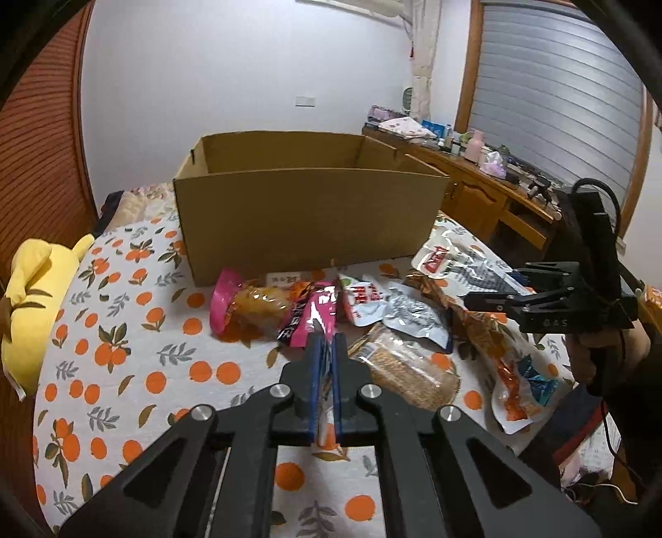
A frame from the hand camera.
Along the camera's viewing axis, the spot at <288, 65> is 1.49 m out.
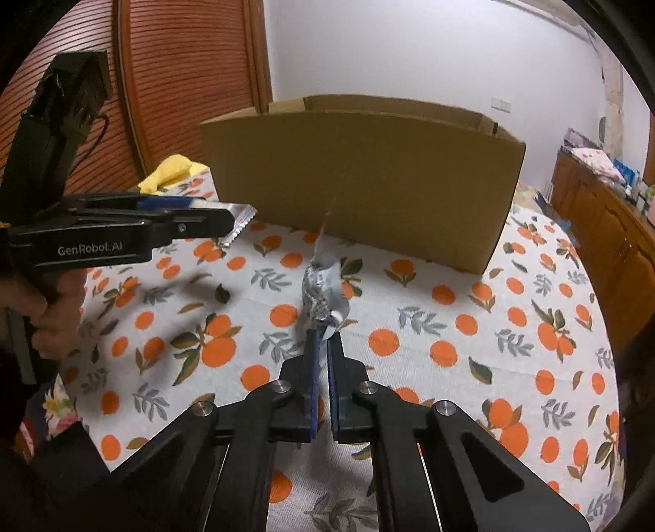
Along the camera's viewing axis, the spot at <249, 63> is 0.90 m out.
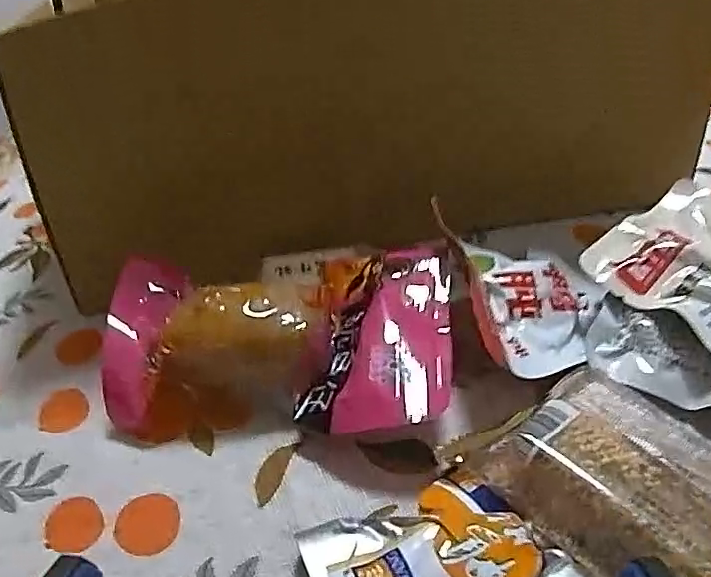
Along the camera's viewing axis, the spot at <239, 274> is 0.25 m out.
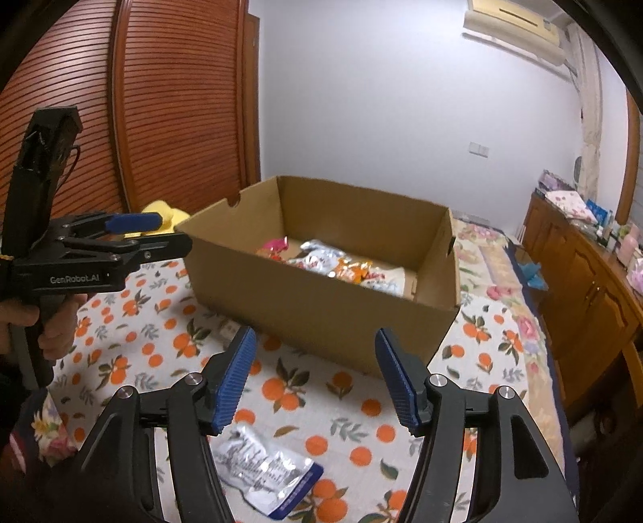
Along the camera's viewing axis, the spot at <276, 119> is 1.98 m out.
